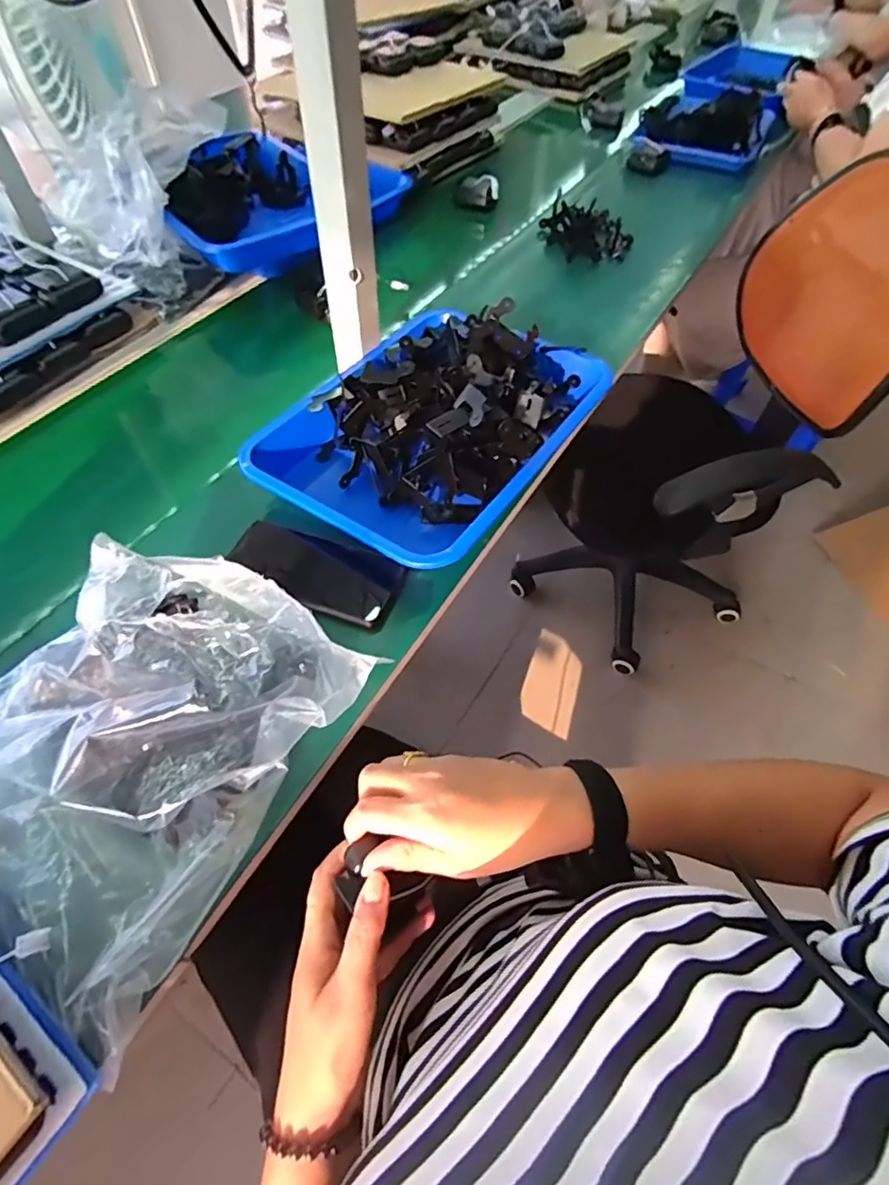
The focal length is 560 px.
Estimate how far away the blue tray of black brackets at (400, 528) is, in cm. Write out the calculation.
Endpoints: (574, 349), (385, 557)
Actual size: about 30.0 cm
Size in the image = sqrt((574 - 385)^2 + (557 - 349)^2) = 281 px
Depth = focal length * actual size / size in the image = 560 * 30.0 / 281 = 59.8 cm
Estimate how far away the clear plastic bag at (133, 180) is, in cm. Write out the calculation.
Endpoints: (158, 88), (114, 276)
Actual size: about 25.6 cm
Size in the image = sqrt((158 - 114)^2 + (276 - 88)^2) = 193 px
Depth = focal length * actual size / size in the image = 560 * 25.6 / 193 = 74.3 cm
